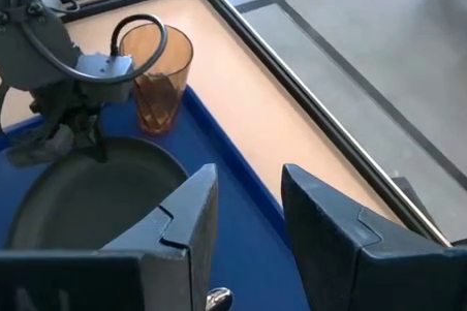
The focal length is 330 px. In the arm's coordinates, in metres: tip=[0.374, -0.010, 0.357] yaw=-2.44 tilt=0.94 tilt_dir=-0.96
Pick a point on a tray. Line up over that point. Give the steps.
Tray: pixel (253, 268)
Spot straight below the gripper: (198, 297)
Offset right in the picture ≈ 0.072 m
Offset up in the picture ≈ 0.037 m
Picture right, in the arm's axes = (cos(yaw), sin(yaw)) = (cos(-2.44), sin(-2.44)) = (-0.764, -0.645)
Picture up, in the arm's axes = (-sin(yaw), cos(yaw)) = (0.645, -0.764)
Move = offset right · picture right + offset up · picture up = 0.072 · (-0.764, -0.645) + 0.037 · (0.645, -0.764) = (-0.031, -0.075) m
New position = tip + move = (0.374, -0.010) + (-0.031, -0.075) = (0.343, -0.085) m
Length of the move = √((-0.031)² + (-0.075)²) = 0.081 m
Lined up before the move (within 0.02 m)? 0.081 ≥ 0.02, so no
